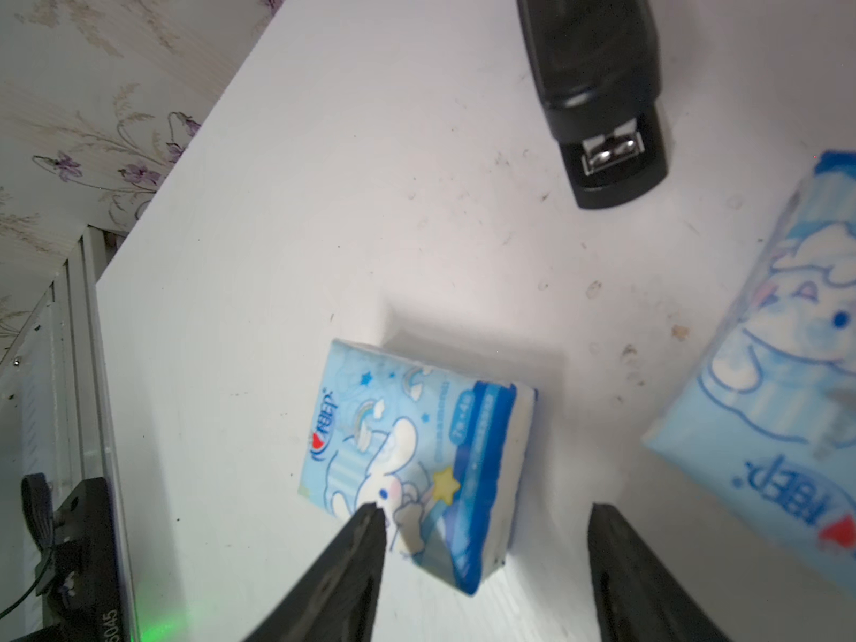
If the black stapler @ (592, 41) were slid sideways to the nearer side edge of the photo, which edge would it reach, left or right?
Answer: right
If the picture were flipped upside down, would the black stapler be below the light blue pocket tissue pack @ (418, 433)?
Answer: yes
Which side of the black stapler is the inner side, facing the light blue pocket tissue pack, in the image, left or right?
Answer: left
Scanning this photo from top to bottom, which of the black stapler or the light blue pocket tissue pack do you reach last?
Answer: the light blue pocket tissue pack
